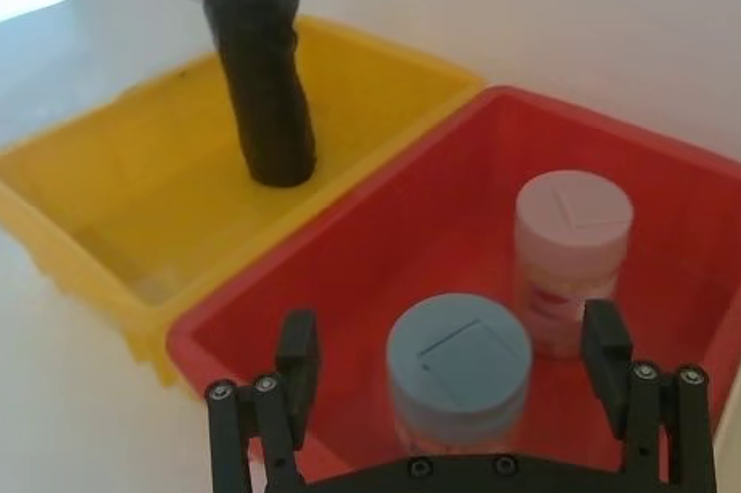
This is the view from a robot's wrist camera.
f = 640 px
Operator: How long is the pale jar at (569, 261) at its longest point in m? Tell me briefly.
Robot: I'd guess 0.091 m.
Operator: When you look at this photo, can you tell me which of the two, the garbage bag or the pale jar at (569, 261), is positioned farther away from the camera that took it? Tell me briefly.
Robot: The garbage bag, it's more distant.
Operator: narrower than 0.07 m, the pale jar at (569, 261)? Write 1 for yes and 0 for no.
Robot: 1
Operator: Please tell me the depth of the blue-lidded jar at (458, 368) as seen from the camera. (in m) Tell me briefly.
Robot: The depth is 0.217 m.
